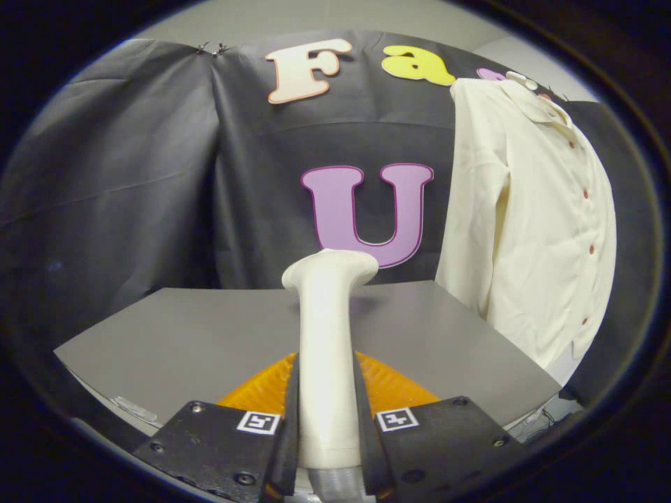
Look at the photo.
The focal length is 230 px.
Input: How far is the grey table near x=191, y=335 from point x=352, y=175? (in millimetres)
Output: Somewhere around 502 mm.
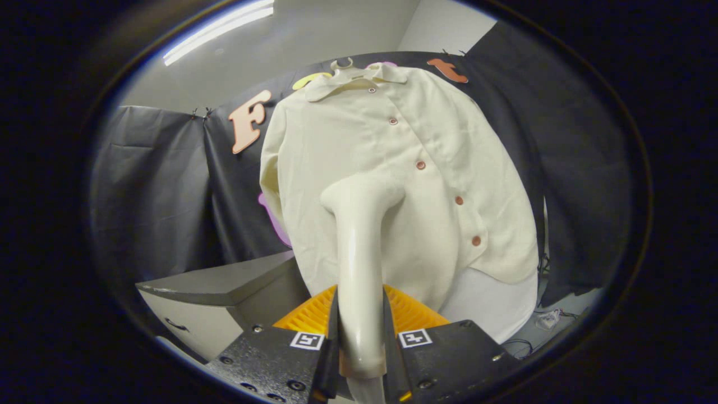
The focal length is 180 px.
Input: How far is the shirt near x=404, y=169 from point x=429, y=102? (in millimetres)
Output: Somewhere around 189 mm.
